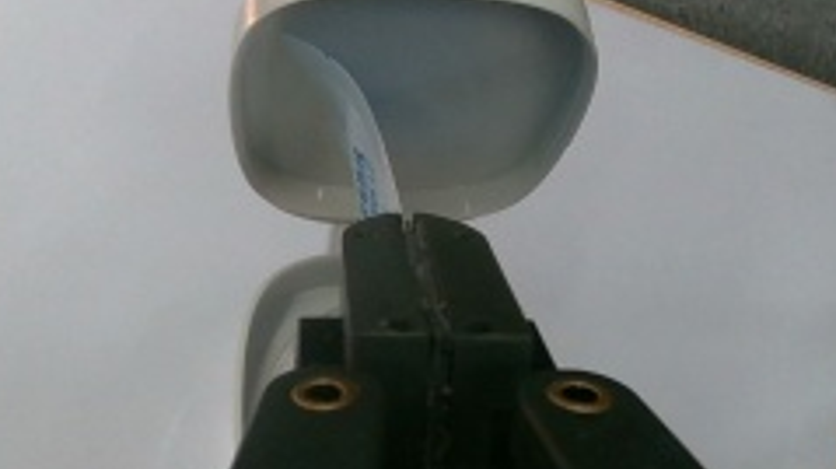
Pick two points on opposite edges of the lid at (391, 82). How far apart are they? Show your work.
Real span ≈ 7.3 cm
Opposite edges: (232, 82), (592, 82)
Apparent span = 592 - 232 = 360 px
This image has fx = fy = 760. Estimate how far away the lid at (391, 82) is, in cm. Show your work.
Depth = focal length * real span / apparent span = 760 * 7.3 / 360 = 15.4 cm
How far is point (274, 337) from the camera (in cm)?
19.9
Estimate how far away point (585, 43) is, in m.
0.142
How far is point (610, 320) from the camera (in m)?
0.310
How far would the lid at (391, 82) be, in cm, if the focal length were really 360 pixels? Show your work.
Depth = focal length * real span / apparent span = 360 * 7.3 / 360 = 7.3 cm
